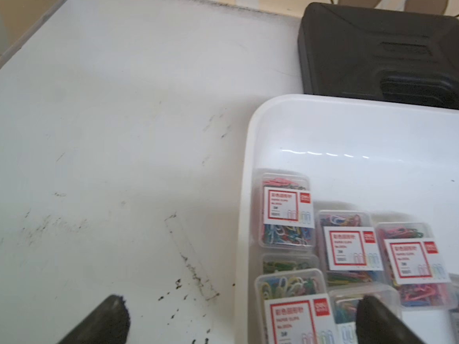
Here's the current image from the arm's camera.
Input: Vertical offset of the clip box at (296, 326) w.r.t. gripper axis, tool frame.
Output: down 8.4 cm
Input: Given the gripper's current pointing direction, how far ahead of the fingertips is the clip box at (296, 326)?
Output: 4.8 cm
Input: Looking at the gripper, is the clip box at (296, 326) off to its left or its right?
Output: right
